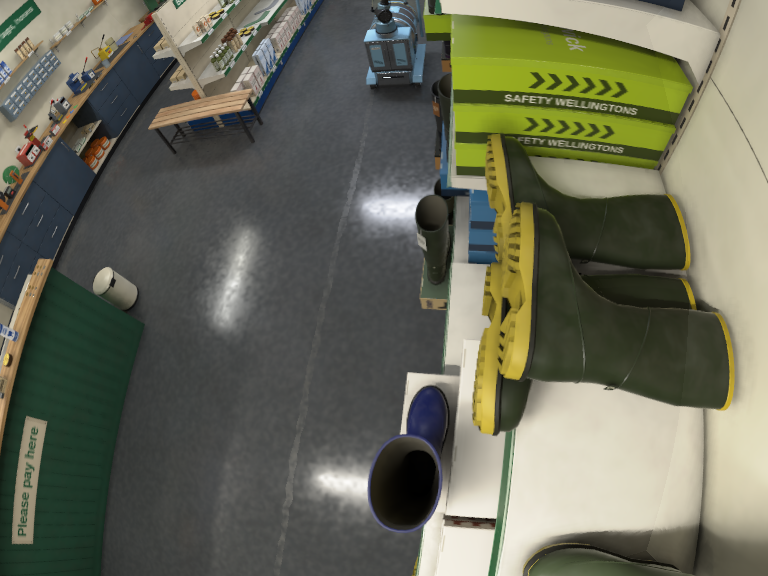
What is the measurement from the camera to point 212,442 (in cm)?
228.2

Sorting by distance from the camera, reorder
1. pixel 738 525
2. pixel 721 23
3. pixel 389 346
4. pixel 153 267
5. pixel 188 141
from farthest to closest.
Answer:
1. pixel 188 141
2. pixel 153 267
3. pixel 389 346
4. pixel 721 23
5. pixel 738 525

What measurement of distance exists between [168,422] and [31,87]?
13.932 ft

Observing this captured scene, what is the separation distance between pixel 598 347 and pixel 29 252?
4.779 meters

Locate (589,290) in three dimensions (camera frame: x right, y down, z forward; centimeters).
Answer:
(28.2, 0.3, 48.2)

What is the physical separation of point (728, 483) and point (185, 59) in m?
4.213

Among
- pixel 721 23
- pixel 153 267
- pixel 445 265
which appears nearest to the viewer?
pixel 721 23

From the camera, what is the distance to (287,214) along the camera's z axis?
2.968m

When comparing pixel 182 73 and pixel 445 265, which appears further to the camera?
pixel 182 73

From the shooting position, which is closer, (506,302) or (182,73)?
(506,302)

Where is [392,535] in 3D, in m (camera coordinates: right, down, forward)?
(0.048, 1.403, 1.895)

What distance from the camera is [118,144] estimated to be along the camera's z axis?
4.075 metres

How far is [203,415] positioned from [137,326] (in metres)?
0.986

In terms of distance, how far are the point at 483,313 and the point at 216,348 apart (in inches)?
94.58

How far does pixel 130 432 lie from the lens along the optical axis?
2.391m

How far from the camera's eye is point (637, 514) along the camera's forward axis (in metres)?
0.455

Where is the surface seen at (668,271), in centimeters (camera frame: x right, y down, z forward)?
(55.2, -3.2, 61.3)

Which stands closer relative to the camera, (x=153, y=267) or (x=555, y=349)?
(x=555, y=349)

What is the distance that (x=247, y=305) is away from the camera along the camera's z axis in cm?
267.7

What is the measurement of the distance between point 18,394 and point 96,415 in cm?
71.5

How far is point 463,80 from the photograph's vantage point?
64.2 cm

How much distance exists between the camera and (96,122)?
367.8 cm

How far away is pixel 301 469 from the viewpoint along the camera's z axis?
2136 mm
